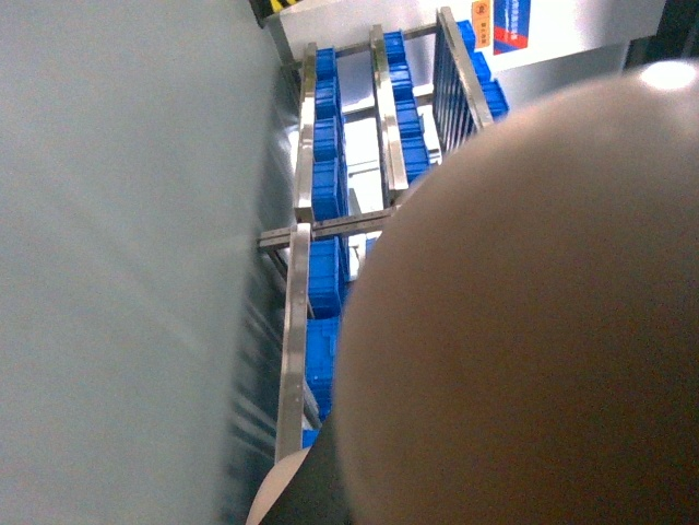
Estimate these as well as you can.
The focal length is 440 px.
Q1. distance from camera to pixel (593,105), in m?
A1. about 0.06 m

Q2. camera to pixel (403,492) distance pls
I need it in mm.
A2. about 62 mm

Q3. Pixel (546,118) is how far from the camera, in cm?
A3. about 6 cm

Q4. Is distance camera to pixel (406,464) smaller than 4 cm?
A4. no

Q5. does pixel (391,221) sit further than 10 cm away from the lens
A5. no

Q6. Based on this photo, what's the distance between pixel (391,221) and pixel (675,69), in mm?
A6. about 59 mm

